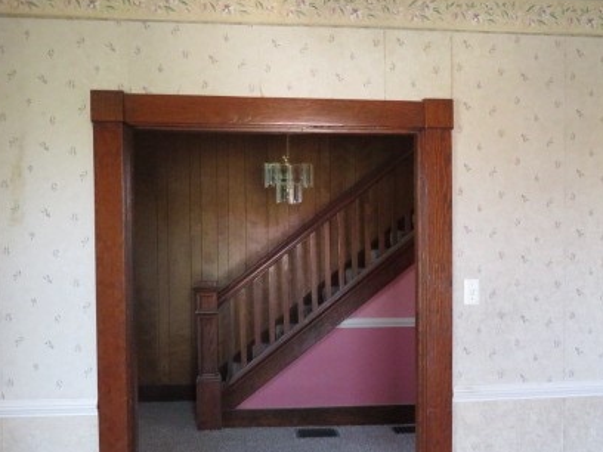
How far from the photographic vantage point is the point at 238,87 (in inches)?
126

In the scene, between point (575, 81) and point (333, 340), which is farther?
point (333, 340)

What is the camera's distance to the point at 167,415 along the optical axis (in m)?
6.35

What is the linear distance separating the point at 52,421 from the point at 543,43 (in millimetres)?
2780

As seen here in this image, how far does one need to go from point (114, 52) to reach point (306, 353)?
359cm

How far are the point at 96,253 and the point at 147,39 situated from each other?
948mm

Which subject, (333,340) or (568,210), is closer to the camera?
(568,210)

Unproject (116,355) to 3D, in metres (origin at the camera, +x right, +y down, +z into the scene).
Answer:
(-0.80, 0.56, 3.14)

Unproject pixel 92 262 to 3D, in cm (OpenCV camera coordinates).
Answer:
(-90, 16, 315)

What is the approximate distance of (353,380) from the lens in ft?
20.1

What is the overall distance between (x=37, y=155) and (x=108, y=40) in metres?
0.58

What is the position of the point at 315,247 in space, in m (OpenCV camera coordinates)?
(0.13, 0.19, 6.37)

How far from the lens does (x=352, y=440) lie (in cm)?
553

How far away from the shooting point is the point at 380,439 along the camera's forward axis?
5538mm

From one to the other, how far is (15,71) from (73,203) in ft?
1.95

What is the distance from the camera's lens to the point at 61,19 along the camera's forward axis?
3.19m

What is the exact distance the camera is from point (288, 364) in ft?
20.1

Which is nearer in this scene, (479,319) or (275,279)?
(479,319)

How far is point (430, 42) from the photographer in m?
3.26

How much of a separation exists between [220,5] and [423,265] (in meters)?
1.45

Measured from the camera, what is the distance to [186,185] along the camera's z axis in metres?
6.94
